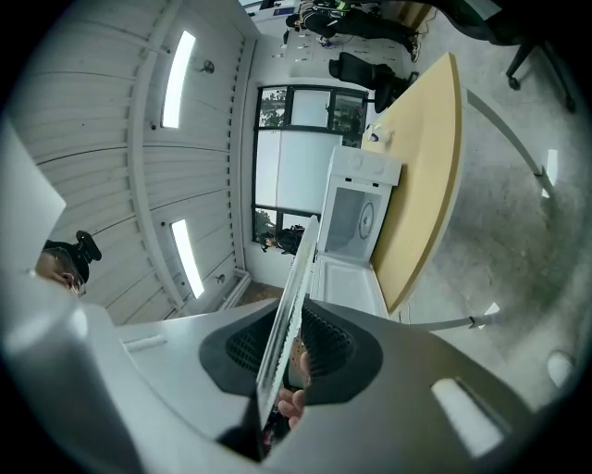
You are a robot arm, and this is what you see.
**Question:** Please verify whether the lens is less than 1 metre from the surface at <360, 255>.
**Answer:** Yes.

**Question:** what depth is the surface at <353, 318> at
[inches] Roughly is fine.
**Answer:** Approximately 3 inches.

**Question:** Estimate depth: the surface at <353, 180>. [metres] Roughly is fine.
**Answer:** Approximately 0.44 metres.

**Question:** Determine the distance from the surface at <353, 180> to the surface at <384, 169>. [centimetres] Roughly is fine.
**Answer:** The distance is about 11 centimetres.

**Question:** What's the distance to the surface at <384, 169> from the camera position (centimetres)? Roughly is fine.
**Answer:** The camera is 38 centimetres from the surface at <384, 169>.

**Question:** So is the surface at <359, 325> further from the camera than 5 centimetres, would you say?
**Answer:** Yes.

